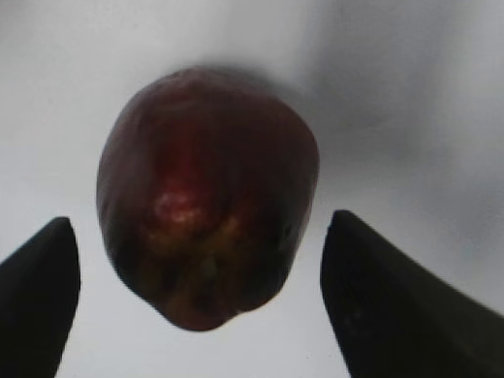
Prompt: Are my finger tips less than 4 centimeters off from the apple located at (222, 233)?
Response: yes

